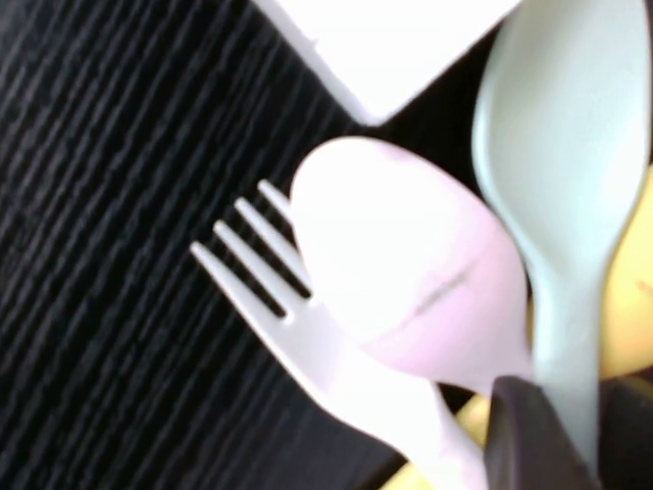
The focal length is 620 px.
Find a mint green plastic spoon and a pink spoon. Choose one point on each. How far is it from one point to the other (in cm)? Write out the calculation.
Mint green plastic spoon: at (561, 140), depth ≈ 11.9 cm
Pink spoon: at (415, 270), depth ≈ 11.2 cm
Gap in the image plane ≈ 3.8 cm
Depth gap = 11.9 - 11.2 = 0.7 cm
Straight-line distance = sqrt(gap in the image plane^2 + depth gap^2) = sqrt(3.8^2 + 0.7^2) = 3.9 cm
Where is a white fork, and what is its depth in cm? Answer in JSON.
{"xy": [386, 403], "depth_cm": 12.5}
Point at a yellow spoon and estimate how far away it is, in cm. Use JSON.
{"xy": [626, 352], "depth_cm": 11.7}
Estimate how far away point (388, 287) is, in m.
0.112
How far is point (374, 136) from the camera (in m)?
0.123
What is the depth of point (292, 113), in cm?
12.2
